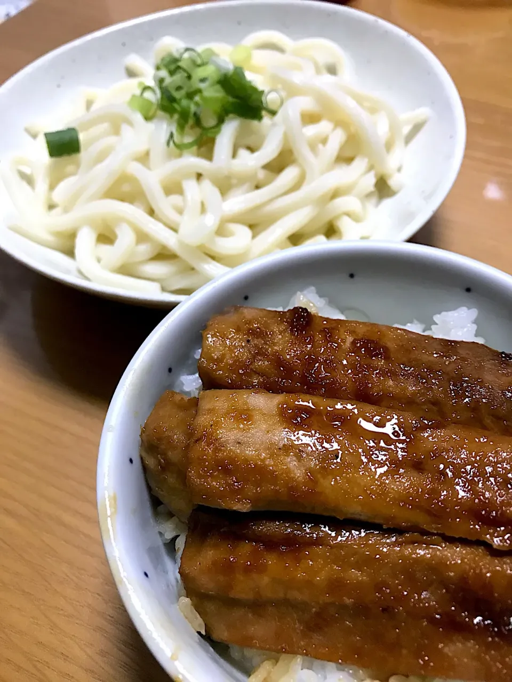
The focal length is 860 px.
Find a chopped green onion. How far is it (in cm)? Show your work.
Location: (200, 94)
Opposite edges: (128, 102), (281, 98)
Size in pixels = √((281 - 128)² + (102 - 98)²) = 153 px
Physical size ≈ 6.0 cm
Depth = focal length · physical size / size in pixels = 860 · 6.0 / 153 = 33.7 cm
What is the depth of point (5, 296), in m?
0.33
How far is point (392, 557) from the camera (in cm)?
18.5
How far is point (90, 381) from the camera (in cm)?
29.5
